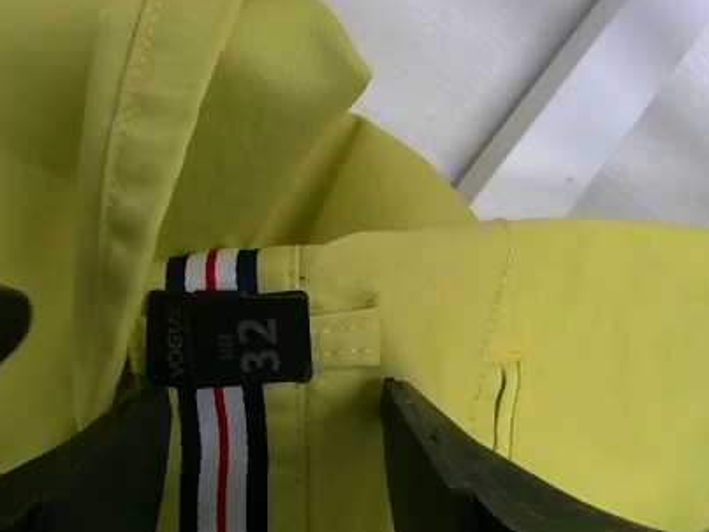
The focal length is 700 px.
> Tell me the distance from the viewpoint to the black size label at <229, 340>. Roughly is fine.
13 centimeters
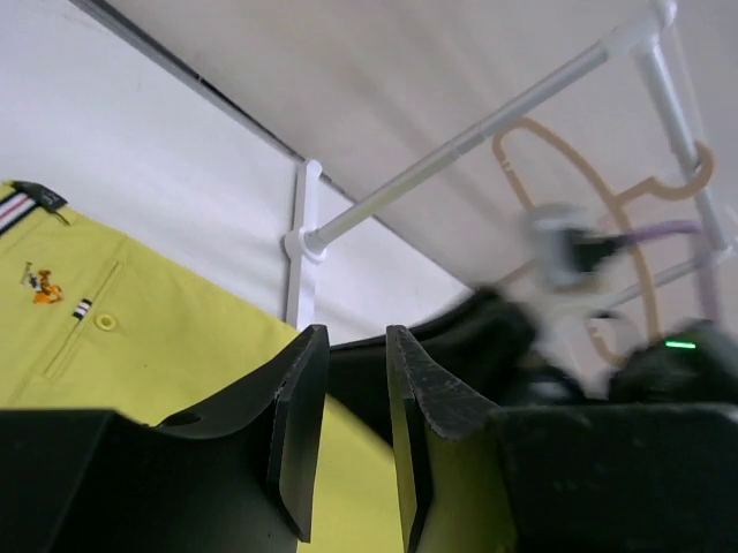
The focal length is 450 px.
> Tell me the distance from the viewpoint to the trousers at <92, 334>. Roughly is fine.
34 centimeters
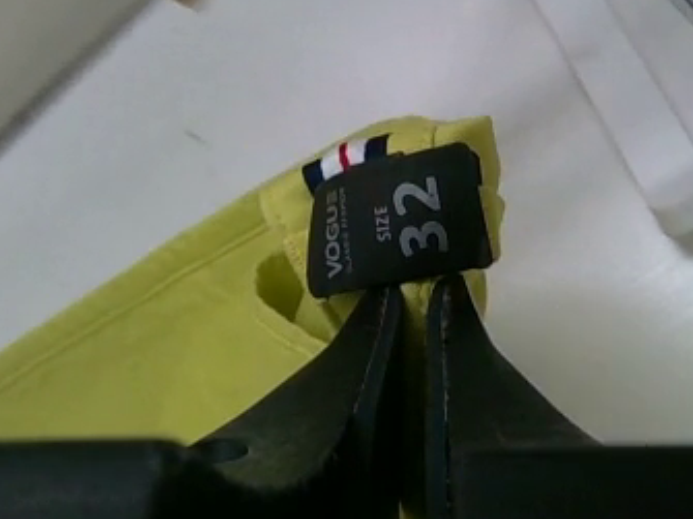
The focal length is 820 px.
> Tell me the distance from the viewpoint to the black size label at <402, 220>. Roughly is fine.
12 centimeters
